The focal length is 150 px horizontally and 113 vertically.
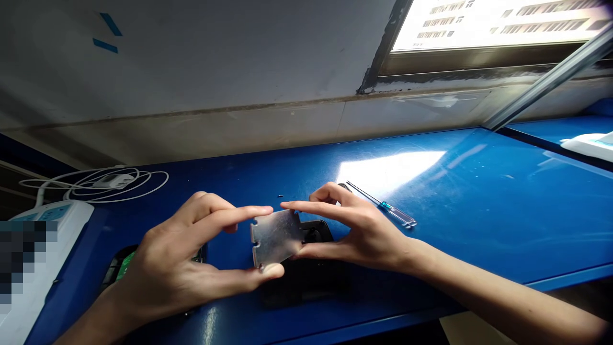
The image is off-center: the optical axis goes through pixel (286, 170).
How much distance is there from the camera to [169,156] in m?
0.414

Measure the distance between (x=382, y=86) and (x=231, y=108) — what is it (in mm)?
359

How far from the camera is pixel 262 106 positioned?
0.345 metres

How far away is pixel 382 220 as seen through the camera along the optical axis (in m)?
0.146

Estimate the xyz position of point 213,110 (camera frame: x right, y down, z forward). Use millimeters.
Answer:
(-163, -179, 337)

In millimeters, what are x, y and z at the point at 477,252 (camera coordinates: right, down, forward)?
(254, 144, 202)

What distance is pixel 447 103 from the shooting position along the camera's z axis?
60.4 centimetres

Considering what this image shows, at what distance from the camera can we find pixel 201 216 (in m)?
0.115

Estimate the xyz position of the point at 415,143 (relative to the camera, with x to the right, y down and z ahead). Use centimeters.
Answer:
(34.5, -9.9, 40.4)

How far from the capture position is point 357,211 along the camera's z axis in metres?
0.147

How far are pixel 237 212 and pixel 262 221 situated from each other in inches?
1.00

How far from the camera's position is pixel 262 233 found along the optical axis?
0.124 metres

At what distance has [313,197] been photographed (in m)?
0.180

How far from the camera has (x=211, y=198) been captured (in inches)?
4.71
